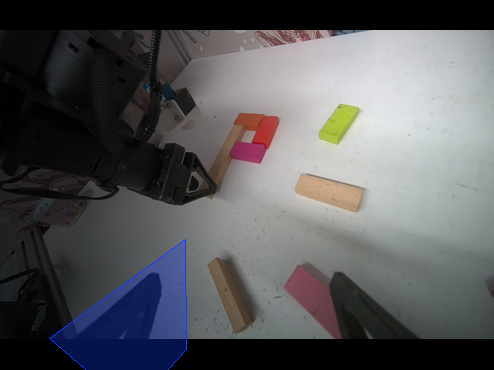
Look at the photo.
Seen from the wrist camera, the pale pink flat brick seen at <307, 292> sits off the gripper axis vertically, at 3.3 inches down.
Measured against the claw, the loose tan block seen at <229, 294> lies left.
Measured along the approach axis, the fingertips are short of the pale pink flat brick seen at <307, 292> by 1.9 inches.
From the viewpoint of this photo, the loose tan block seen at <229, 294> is 7.6 inches away.
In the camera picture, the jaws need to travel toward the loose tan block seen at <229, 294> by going down.
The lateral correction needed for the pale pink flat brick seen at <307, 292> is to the right.
